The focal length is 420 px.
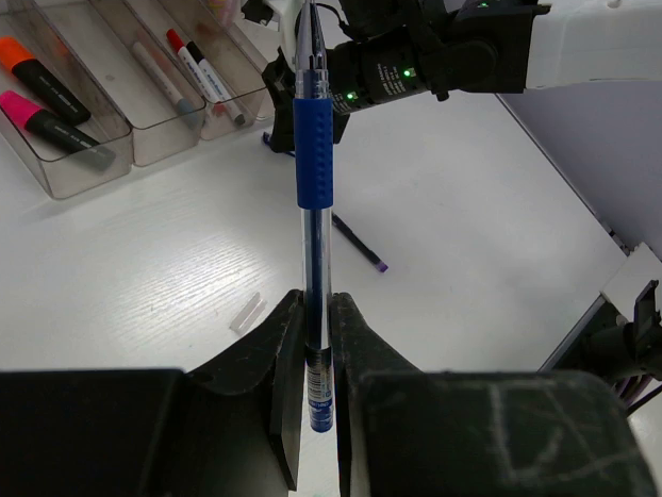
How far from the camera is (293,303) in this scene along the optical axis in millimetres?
126

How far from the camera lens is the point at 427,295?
48.4 cm

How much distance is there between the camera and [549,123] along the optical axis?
2.453 ft

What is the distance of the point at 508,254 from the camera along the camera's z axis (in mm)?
570

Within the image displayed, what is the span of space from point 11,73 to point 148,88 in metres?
0.12

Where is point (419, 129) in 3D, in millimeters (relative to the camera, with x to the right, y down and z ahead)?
(131, -176, 614)

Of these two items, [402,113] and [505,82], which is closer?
[505,82]

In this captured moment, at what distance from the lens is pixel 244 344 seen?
96mm

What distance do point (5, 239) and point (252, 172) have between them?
232 millimetres

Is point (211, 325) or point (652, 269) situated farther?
point (652, 269)

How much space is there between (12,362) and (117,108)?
222 millimetres

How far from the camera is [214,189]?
438 mm

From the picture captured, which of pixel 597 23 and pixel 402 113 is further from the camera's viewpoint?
pixel 402 113

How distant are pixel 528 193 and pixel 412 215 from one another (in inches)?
9.58

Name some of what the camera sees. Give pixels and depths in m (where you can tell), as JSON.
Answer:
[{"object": "orange-capped highlighter", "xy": [35, 68], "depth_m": 0.401}, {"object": "bins", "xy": [95, 174], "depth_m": 0.372}, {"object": "clear pen", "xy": [312, 151]}]

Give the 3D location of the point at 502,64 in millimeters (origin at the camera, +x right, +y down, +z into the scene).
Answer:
(124, -133, 298)

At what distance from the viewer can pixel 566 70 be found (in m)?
0.29

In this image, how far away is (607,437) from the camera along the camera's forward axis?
3.1 centimetres
